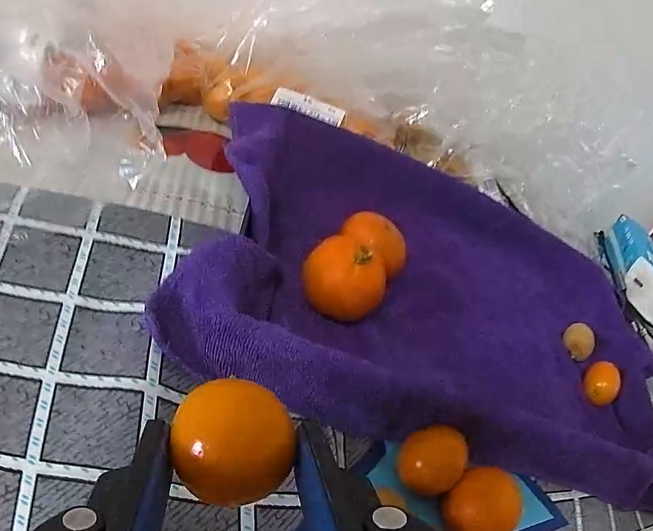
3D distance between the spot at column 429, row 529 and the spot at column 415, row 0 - 365 millimetres
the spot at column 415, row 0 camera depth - 319 millimetres
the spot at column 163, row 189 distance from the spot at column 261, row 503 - 187 millimetres
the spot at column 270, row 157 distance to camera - 258 millimetres
